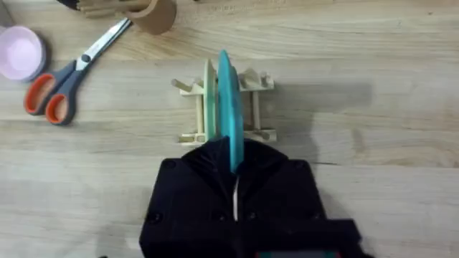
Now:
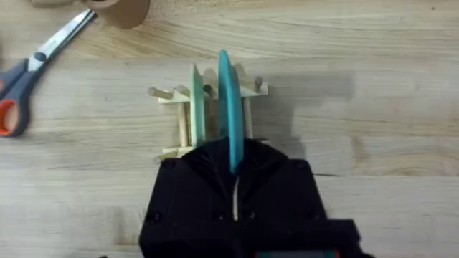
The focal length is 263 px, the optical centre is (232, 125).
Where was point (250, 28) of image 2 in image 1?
[262, 33]
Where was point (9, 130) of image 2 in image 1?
[59, 120]
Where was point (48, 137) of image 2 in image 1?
[90, 126]
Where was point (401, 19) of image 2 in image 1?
[399, 24]
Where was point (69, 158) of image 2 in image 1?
[107, 143]
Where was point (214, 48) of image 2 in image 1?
[229, 50]
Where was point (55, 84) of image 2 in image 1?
[97, 81]
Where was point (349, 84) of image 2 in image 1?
[350, 82]
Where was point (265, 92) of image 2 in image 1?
[271, 87]
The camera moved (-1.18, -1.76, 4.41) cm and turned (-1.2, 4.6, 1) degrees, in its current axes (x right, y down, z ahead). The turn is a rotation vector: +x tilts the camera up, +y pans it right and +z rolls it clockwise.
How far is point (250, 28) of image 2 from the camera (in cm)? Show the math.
Same point in image 1: (262, 33)
Lens distortion: small
Without the rotation = (262, 33) rotated by (1.2, -4.6, -1) degrees = (239, 27)
Disparity in x = 239 - 250 = -11 px
Pixels from centre = 239 - 232 = 7 px
Depth = (focal length * move right - pixels from centre * move ahead) / disparity = (263 * (-1.18) - 7 * 4.41) / (-11) = (-310.34 - 30.87) / (-11) = -341.21 / (-11) = 31.0 cm
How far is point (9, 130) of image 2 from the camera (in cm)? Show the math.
Same point in image 1: (59, 120)
Lens distortion: small
Without the rotation = (59, 120) rotated by (1.2, -4.6, -1) degrees = (27, 117)
Disparity in x = 27 - 9 = 18 px
Pixels from centre = 27 - 232 = -205 px
Depth = (focal length * move right - pixels from centre * move ahead) / disparity = (263 * (-1.18) - (-205) * 4.41) / 18 = (-310.34 - (-904.05)) / 18 = 593.71 / 18 = 33.0 cm
